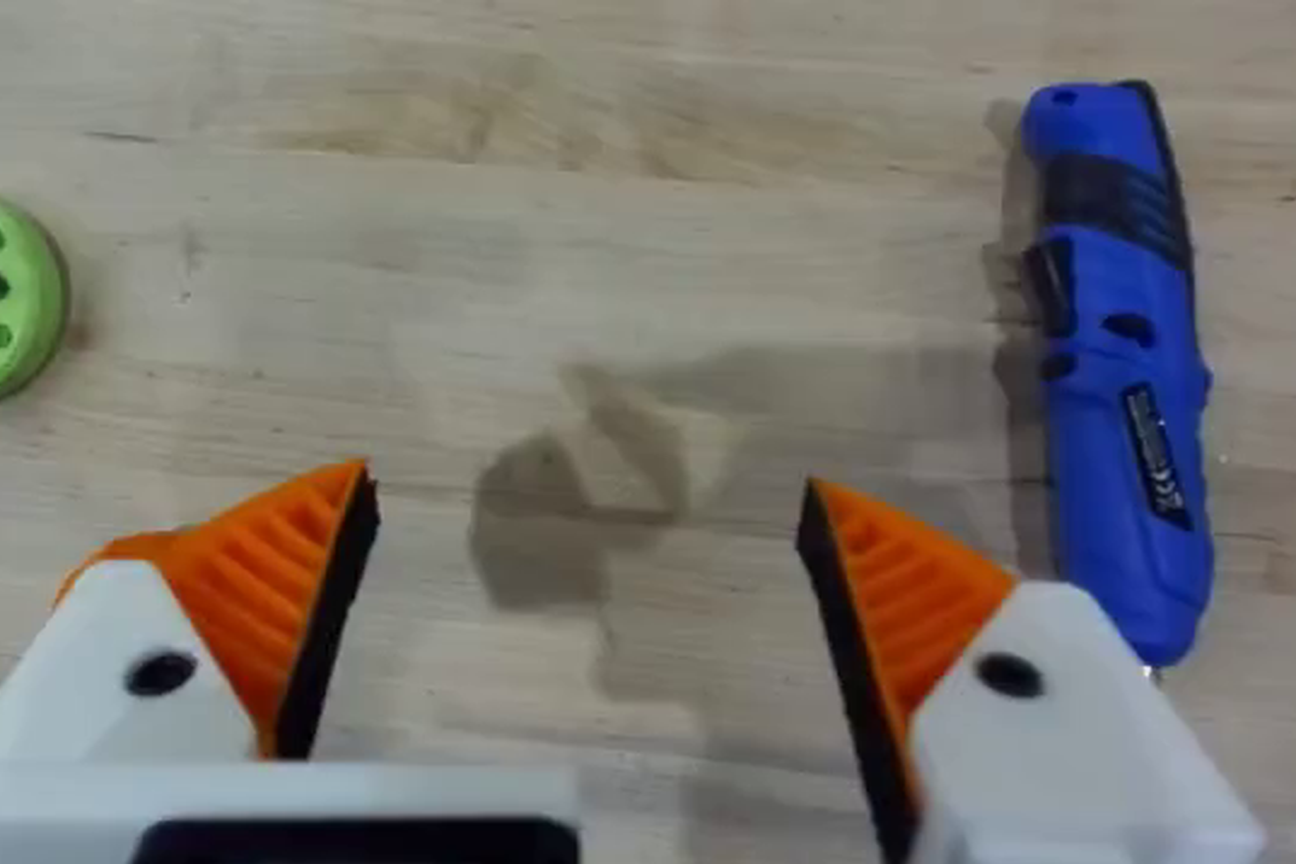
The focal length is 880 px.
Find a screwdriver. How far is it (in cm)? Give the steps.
Pixel: (1111, 363)
Edge pixels: (1090, 83), (1153, 664)
Size in pixels = √((1153 − 1090)² + (664 − 83)²) = 584 px
Actual size ≈ 20.2 cm
Depth = focal length × actual size / size in pixels = 880 × 20.2 / 584 = 30.4 cm
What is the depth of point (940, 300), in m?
0.343
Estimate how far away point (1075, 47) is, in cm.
34.0
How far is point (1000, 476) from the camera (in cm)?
34.1
